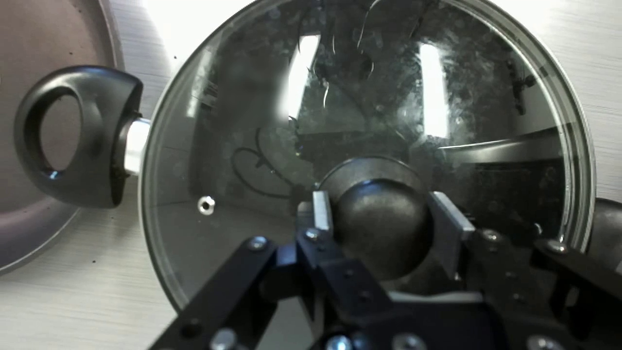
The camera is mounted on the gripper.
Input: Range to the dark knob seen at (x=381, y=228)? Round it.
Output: 15 cm
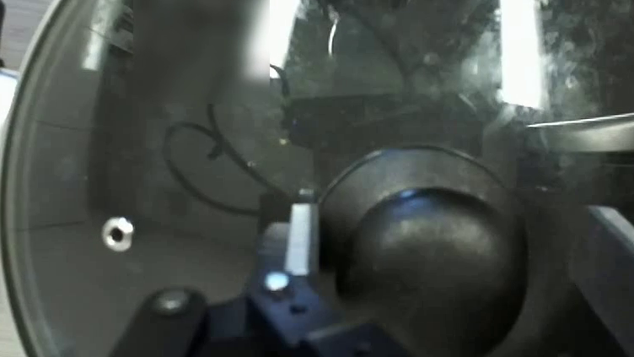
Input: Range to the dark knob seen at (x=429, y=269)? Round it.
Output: 14 cm
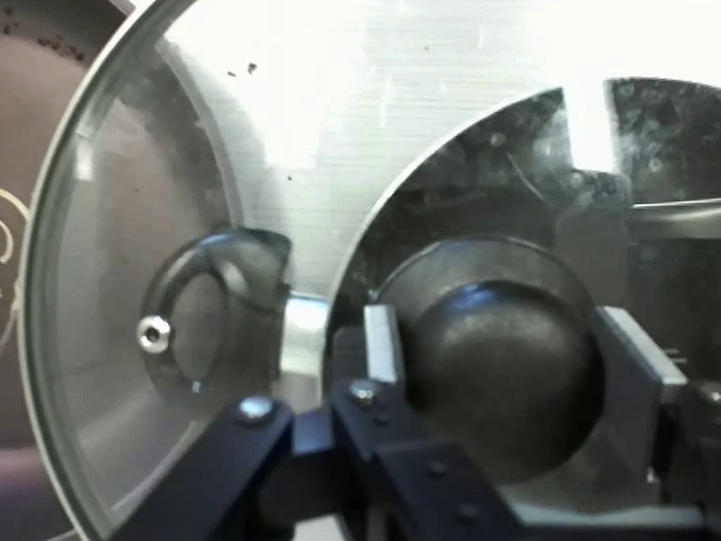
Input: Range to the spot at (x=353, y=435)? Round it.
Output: 11 cm
